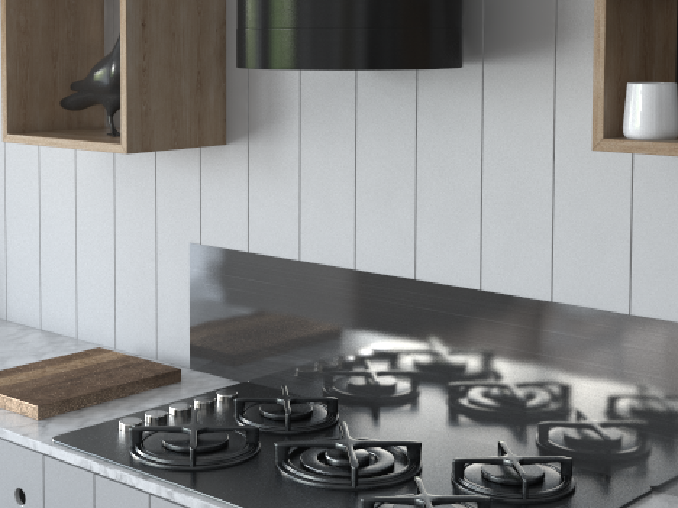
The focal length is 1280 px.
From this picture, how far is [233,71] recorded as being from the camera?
2.82 metres

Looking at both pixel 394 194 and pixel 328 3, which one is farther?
pixel 394 194

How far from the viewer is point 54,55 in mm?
2980

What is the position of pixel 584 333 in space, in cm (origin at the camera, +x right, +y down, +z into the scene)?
(44, 14, 235)

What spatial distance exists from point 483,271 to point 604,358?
0.93 feet

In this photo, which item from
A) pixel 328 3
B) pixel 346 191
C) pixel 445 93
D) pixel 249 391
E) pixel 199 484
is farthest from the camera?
pixel 249 391

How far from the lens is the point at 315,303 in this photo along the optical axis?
2752 millimetres

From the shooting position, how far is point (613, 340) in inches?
91.0

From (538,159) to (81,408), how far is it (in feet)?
3.57

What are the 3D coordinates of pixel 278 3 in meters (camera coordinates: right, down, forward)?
(-0.10, -0.43, 2.16)

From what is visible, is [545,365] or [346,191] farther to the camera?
[346,191]

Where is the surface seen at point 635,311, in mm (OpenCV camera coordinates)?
(511, 96, 2280)

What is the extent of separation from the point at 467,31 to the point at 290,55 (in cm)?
42

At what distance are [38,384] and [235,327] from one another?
0.45 meters

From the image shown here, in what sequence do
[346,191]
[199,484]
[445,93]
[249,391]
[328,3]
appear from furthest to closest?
[249,391]
[346,191]
[445,93]
[199,484]
[328,3]

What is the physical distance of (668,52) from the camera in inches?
84.1

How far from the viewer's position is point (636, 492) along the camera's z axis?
2276 millimetres

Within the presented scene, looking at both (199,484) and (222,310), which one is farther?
(222,310)

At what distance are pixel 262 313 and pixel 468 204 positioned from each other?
61cm

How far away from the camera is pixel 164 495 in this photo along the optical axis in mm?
2270

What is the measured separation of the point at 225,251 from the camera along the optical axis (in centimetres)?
291

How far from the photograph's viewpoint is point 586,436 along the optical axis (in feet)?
7.79

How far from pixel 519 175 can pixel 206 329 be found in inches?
36.4
